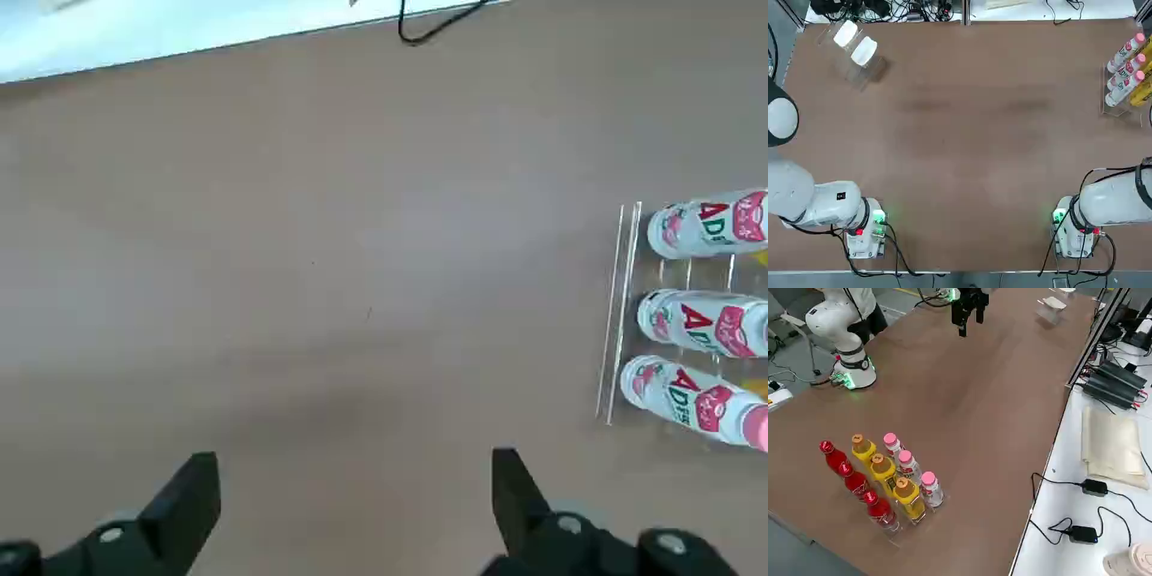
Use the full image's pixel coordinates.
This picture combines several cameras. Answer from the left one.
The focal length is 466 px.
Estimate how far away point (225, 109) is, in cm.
61.8
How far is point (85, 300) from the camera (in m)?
0.627
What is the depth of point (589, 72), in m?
0.606
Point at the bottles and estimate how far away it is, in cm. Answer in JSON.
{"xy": [708, 323], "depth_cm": 49.1}
